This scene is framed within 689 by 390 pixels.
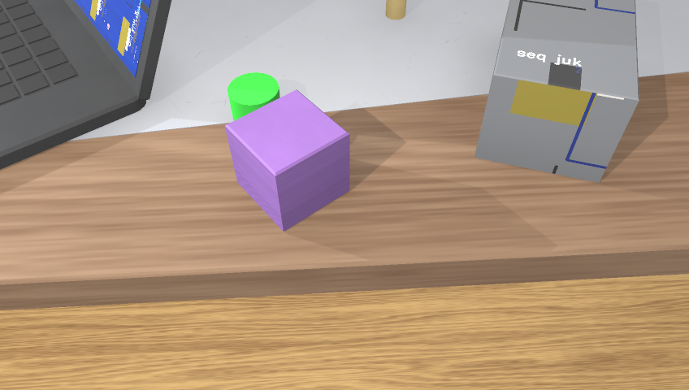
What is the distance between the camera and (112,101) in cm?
37.3

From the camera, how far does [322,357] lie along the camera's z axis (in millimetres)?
991

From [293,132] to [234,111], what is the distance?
0.079m

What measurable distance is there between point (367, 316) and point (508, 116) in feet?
2.515

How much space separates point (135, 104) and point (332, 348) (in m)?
0.713

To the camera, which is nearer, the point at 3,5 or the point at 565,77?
the point at 565,77

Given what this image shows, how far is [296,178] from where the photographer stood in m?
0.296

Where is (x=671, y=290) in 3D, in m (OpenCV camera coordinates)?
(0.608, 0.178, 1.070)

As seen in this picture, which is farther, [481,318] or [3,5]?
[481,318]

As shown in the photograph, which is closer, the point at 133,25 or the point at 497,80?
the point at 497,80

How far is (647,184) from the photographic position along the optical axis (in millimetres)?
339

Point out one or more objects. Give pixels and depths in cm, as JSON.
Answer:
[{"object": "cap", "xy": [251, 93], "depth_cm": 36.1}]

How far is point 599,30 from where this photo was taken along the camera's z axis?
1.083ft

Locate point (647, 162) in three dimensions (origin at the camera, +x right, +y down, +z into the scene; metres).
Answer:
(0.185, -0.020, 0.351)

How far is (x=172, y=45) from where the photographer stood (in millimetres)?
434

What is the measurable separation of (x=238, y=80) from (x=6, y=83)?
159mm

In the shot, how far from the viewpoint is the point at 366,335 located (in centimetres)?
101.7

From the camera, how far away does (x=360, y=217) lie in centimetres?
32.5
